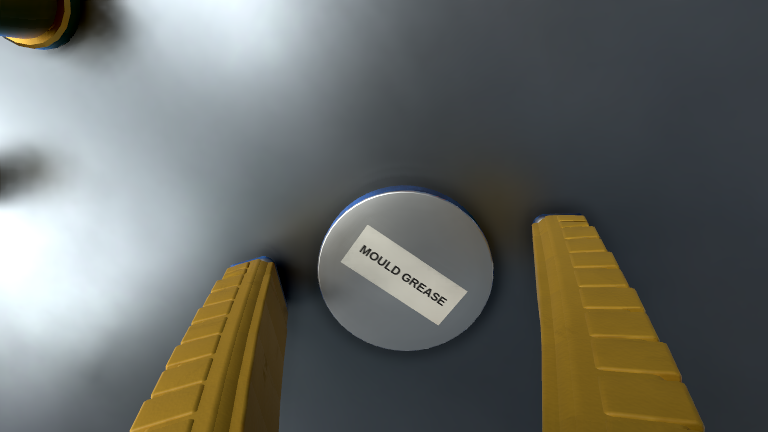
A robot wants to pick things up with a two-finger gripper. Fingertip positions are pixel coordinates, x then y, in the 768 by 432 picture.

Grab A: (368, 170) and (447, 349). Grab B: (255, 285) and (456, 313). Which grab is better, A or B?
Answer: A

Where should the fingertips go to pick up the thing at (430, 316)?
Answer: [[299, 265], [509, 272]]

